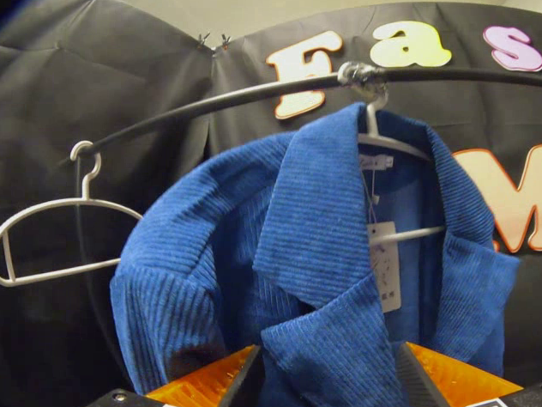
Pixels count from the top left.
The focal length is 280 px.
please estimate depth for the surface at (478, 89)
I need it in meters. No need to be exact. About 0.48 m
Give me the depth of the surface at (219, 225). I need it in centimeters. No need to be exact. About 14 cm
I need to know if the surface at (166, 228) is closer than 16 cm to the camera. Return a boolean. True
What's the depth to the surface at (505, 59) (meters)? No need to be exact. About 0.43 m
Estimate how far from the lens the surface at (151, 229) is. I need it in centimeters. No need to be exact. About 12 cm
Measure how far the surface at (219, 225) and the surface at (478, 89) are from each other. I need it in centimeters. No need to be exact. About 71 cm
